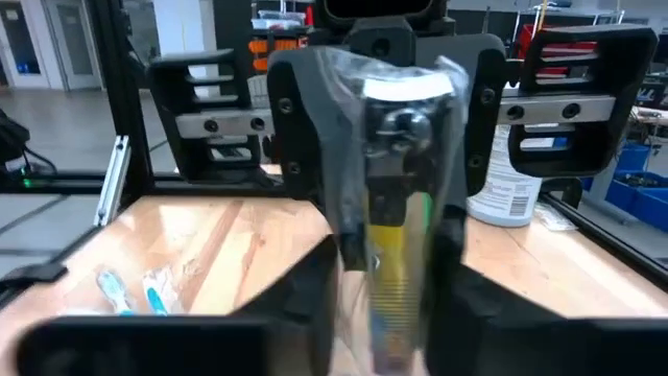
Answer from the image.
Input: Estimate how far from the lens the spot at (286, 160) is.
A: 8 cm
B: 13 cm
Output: B: 13 cm
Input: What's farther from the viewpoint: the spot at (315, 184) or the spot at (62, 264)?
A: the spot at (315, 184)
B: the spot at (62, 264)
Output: B: the spot at (62, 264)
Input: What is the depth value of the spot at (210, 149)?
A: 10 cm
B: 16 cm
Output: B: 16 cm
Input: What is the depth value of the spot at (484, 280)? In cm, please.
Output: 7 cm
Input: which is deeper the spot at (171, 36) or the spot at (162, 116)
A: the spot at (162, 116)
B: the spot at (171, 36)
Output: B: the spot at (171, 36)
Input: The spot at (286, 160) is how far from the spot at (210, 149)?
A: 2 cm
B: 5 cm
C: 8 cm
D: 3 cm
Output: B: 5 cm
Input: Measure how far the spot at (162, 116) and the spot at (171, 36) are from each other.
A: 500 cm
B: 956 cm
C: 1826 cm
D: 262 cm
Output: A: 500 cm
